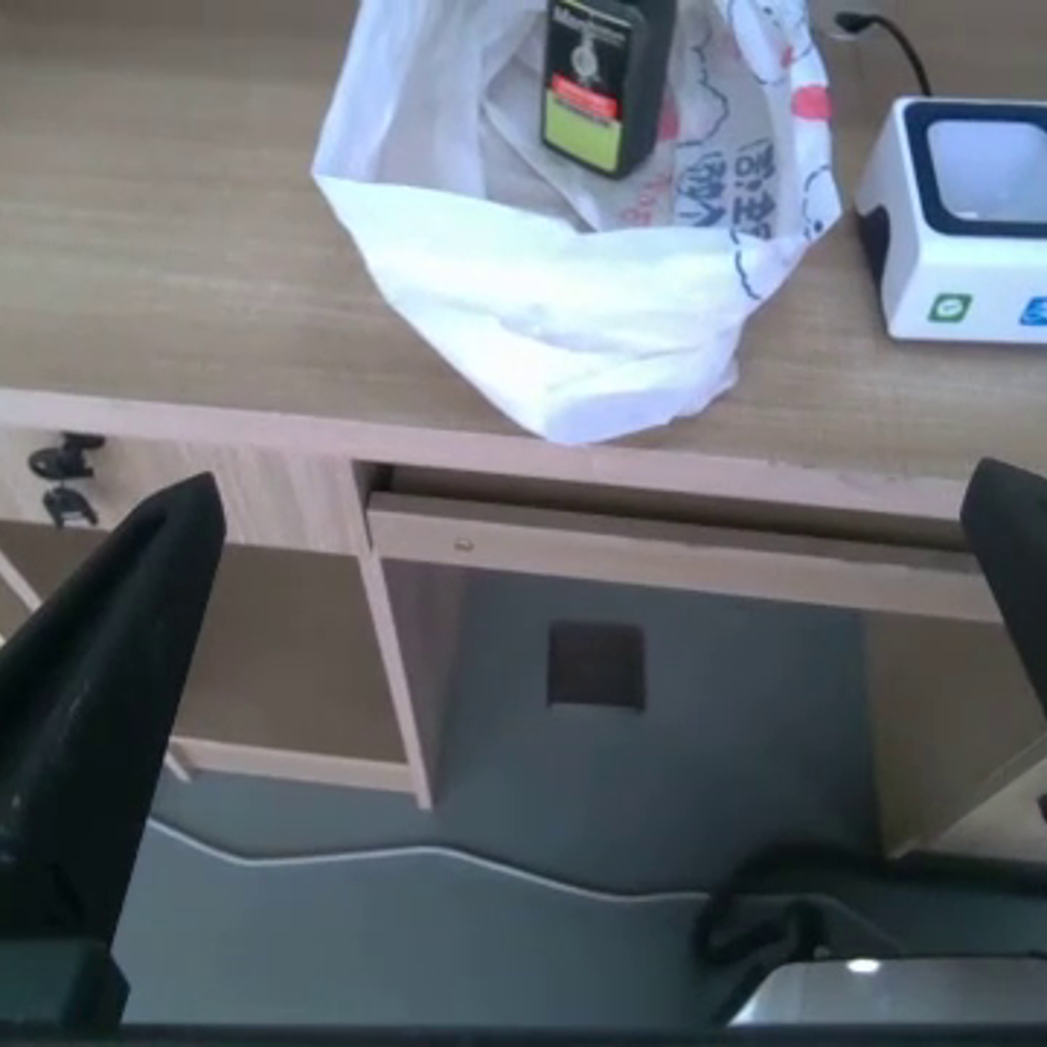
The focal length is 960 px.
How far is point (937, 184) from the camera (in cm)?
45.3
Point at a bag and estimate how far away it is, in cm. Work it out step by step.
Pixel: (559, 237)
Opposite edges: (338, 222), (836, 222)
Apparent size = 836 − 338 = 498 px
Real size ≈ 22.5 cm
Distance from the camera = focal length × real size ÷ apparent size = 960 × 22.5 ÷ 498 = 43.4 cm
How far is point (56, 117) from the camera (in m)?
0.56
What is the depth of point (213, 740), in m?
0.96
